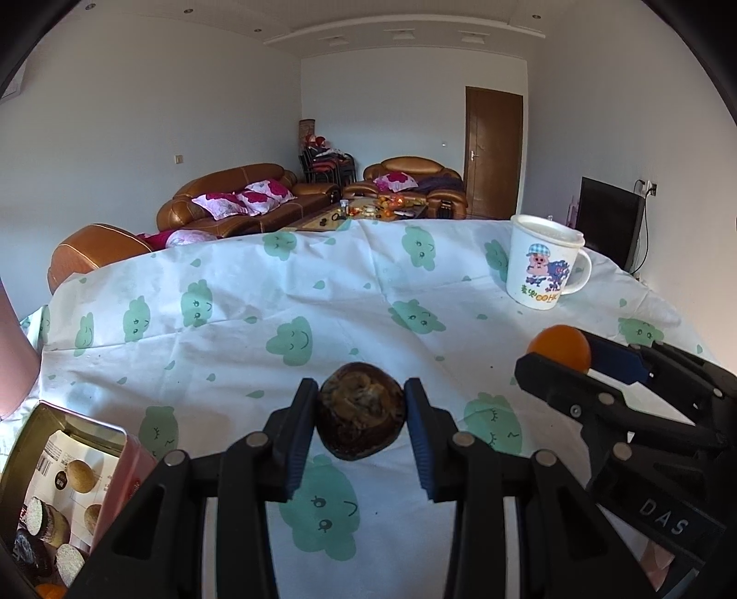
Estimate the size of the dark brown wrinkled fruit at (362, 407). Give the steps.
Actual size: about 3.9 cm
Edges: (324, 446), (392, 378)
Apparent size = sqrt((392 - 324)^2 + (446 - 378)^2) = 96 px
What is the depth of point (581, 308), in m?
0.28
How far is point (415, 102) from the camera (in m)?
3.25
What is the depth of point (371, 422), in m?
0.10
